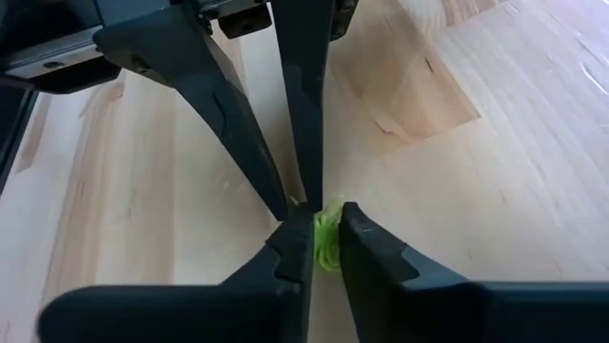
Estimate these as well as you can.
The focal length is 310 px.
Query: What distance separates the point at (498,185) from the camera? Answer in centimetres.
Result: about 10.2 centimetres
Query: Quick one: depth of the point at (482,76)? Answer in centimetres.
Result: about 12.1 centimetres
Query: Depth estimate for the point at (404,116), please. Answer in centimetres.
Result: about 12.6 centimetres
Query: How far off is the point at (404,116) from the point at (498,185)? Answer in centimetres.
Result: about 4.3 centimetres
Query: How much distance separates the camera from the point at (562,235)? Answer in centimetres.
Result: about 9.0 centimetres
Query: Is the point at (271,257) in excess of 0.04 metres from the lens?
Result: yes
